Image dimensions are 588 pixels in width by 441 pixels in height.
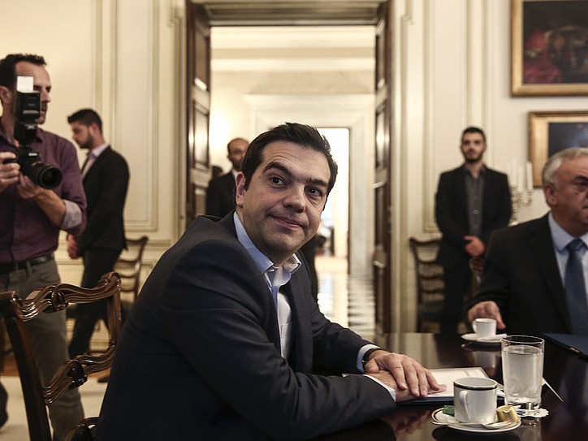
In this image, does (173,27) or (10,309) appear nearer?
(10,309)

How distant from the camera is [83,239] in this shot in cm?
436

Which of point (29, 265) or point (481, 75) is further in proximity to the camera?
point (481, 75)

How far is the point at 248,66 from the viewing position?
10490 millimetres

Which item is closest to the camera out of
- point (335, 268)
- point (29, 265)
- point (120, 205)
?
point (29, 265)

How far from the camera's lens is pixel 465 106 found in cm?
551

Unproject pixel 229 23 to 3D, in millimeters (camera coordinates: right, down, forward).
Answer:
(-554, -1695, 5906)

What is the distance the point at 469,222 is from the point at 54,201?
10.9 ft

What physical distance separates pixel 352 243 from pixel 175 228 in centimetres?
679

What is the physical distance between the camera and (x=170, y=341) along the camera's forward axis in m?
1.33

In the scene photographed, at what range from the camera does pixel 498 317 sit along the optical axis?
2.19 meters

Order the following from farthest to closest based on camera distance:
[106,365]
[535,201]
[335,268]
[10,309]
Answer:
[335,268]
[535,201]
[106,365]
[10,309]

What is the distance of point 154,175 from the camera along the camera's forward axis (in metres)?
5.60

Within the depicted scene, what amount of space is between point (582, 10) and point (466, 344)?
14.1ft

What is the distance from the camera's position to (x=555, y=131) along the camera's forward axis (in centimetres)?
543

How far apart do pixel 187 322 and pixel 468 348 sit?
3.24 feet

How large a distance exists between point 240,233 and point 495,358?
2.56ft

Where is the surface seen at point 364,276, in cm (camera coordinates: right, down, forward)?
(121, 97, 1184)

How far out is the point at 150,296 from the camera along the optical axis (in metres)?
1.36

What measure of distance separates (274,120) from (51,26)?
5.64 m

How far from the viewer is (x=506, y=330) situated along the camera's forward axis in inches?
95.8

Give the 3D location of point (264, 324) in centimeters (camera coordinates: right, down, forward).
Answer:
(-6, 21, 136)

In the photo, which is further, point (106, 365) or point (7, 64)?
point (7, 64)
